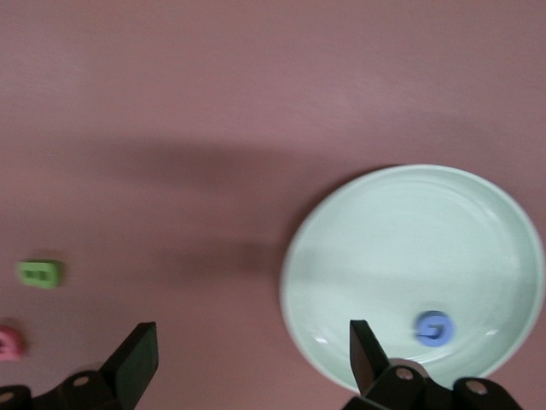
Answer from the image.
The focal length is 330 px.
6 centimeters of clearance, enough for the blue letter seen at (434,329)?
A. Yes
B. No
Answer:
A
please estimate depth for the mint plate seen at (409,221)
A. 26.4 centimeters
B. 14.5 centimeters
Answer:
A
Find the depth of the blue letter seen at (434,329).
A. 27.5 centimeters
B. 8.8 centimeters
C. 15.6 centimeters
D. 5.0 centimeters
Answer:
A
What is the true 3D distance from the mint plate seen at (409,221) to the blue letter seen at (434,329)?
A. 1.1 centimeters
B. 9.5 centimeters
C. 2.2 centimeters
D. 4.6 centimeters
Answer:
B
